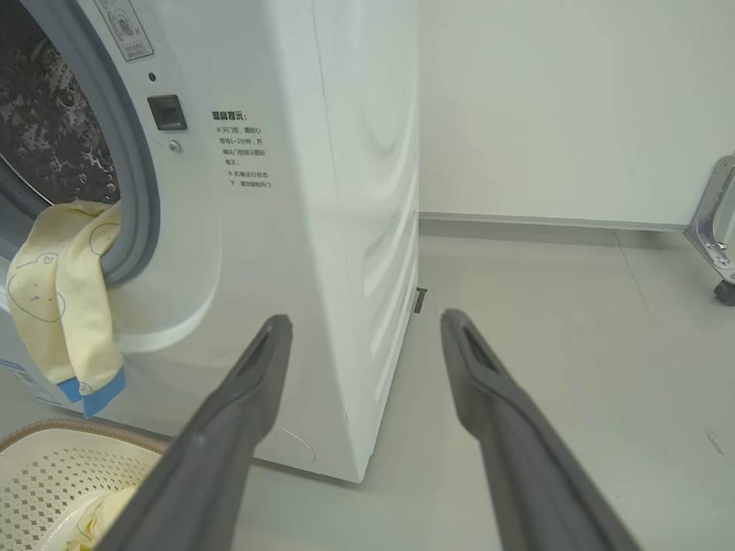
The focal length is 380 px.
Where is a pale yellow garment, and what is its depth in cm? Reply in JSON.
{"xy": [53, 289], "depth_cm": 38.2}
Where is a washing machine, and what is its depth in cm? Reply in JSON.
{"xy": [213, 112], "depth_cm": 21.9}
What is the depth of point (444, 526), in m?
0.45
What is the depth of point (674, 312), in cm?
71.0
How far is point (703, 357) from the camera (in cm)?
62.5
